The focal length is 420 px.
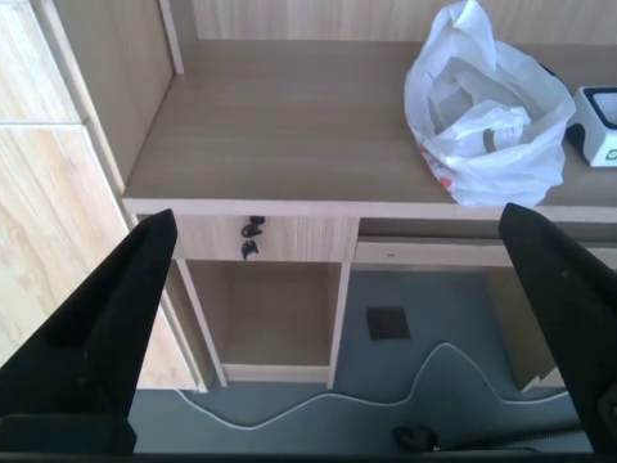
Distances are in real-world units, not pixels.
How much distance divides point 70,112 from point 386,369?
2.917 feet

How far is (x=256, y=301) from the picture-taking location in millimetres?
1033

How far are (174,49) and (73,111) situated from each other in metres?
0.310

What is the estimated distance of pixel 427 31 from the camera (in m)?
0.798

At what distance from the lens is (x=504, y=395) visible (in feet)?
3.345

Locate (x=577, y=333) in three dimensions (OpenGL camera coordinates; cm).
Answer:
(5.9, -2.3, -9.4)

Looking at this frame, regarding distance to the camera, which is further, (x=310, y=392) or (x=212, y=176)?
(x=310, y=392)

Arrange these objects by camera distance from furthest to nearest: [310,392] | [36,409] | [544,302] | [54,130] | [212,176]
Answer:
[310,392] > [212,176] > [54,130] > [544,302] > [36,409]

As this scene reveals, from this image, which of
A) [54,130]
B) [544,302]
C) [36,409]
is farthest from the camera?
[54,130]

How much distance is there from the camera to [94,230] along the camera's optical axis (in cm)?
56.1

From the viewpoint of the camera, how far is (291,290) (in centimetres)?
105.7

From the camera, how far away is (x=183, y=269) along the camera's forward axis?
26.23 inches

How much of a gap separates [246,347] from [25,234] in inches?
21.16

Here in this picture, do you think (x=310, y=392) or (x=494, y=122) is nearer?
(x=494, y=122)

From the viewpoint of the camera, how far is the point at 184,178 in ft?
1.804

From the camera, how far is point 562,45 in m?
0.821

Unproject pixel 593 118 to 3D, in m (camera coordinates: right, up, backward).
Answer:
(0.383, 0.152, -0.580)

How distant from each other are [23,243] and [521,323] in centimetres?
104.6

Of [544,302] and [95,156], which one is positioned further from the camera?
[95,156]

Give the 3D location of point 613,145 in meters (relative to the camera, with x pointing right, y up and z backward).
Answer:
(0.402, 0.113, -0.568)

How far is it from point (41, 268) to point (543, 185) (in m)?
0.699

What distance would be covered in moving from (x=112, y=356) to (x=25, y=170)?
502mm

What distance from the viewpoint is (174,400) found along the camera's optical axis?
976mm
